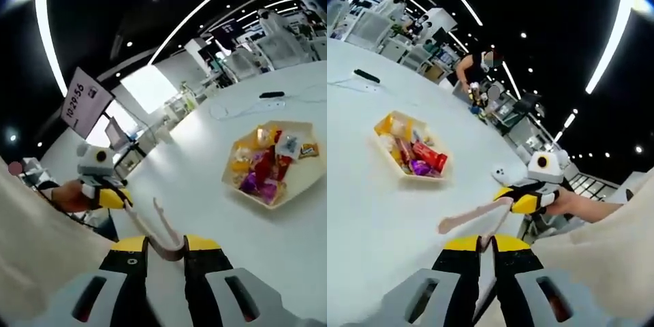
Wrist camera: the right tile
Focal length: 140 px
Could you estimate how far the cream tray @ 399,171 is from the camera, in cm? approximately 20.1 centimetres
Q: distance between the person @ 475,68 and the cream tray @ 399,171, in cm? approximately 151.8 centimetres
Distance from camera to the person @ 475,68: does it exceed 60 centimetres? yes
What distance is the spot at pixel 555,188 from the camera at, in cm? approximately 26.7 centimetres
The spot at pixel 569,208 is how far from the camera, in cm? approximately 30.6 centimetres
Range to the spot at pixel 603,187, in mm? approximately 3739 millimetres
